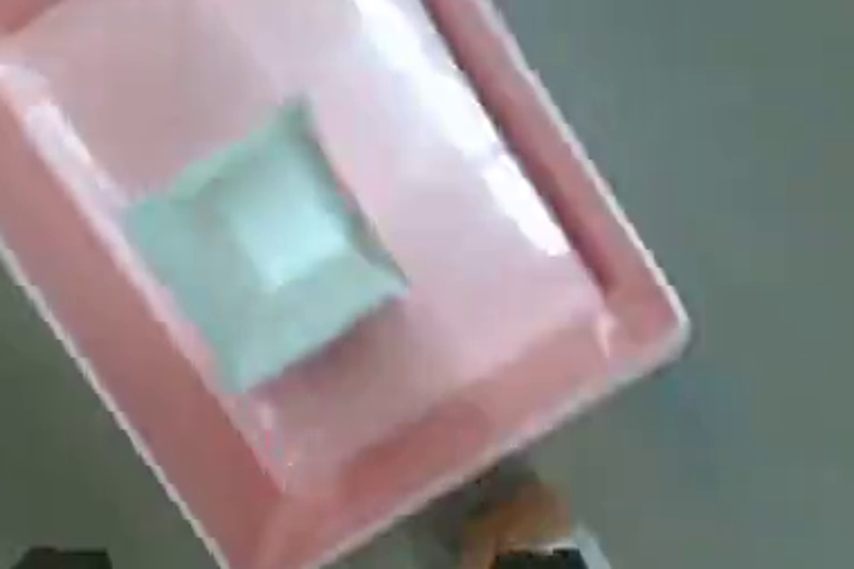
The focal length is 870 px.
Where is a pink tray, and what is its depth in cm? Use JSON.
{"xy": [401, 471], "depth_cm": 43.4}
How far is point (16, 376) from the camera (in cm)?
50.0
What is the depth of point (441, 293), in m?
0.478
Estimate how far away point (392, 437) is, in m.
0.484
